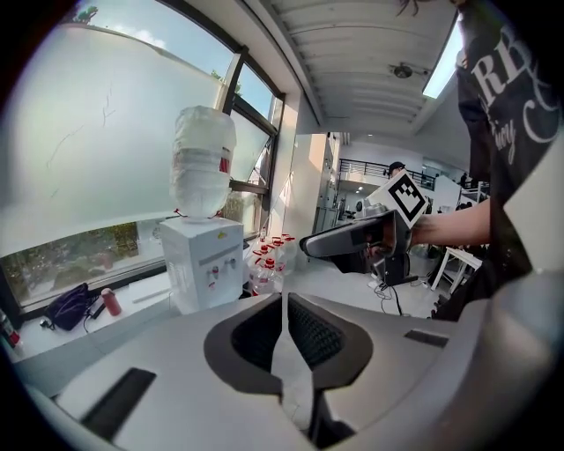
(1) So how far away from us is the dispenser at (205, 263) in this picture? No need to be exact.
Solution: About 19 in
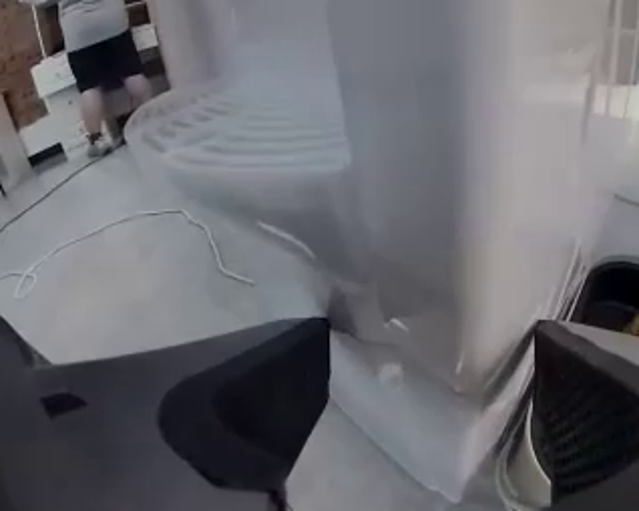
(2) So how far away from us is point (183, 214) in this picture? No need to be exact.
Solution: About 40 in
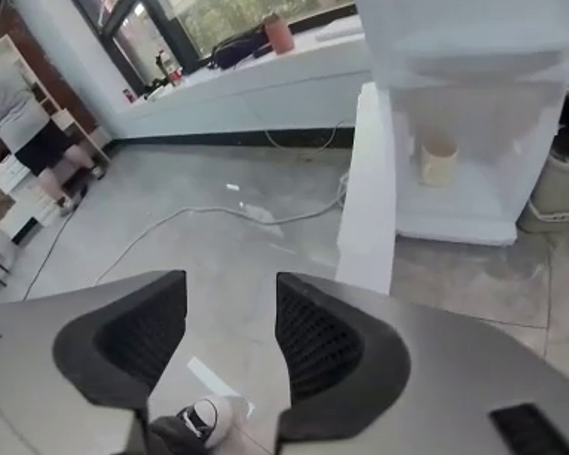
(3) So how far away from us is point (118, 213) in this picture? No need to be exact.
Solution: About 44 in
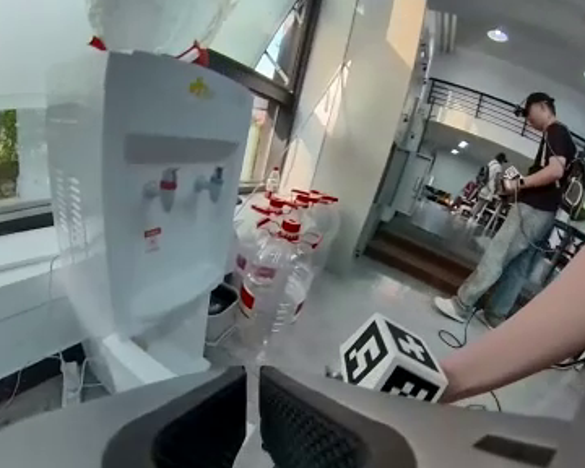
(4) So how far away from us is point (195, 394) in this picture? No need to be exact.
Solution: About 3 in
